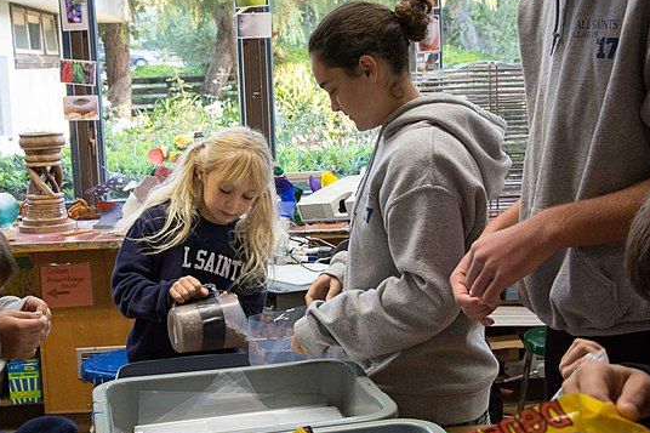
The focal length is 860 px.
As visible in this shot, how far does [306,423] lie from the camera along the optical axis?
4.84 ft

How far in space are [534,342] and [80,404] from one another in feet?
6.69

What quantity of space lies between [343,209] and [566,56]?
2543mm

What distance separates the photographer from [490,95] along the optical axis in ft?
12.1

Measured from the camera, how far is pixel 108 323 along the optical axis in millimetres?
3811

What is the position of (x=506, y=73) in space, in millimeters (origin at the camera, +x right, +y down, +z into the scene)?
(779, -615, 3688)

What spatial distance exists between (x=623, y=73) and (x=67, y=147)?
145 inches

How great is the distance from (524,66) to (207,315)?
84 cm

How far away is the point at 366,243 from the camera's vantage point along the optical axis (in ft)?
5.47

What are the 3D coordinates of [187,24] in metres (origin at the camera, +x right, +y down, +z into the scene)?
(-0.71, -0.98, 4.42)

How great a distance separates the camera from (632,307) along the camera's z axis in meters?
1.31

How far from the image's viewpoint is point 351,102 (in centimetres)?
181

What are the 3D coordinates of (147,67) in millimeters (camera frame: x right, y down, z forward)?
(-919, -772, 4453)

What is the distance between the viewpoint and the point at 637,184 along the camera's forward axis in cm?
124

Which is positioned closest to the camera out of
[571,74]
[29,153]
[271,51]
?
[571,74]

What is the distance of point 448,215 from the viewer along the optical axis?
1.53m

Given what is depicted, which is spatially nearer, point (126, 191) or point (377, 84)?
point (377, 84)

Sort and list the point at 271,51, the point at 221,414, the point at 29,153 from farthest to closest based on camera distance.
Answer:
the point at 271,51
the point at 29,153
the point at 221,414

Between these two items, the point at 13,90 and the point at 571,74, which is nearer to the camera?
the point at 571,74

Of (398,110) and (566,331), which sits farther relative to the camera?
(398,110)

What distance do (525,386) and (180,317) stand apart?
2.13 meters

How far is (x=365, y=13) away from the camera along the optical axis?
179 cm

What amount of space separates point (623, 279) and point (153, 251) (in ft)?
4.68
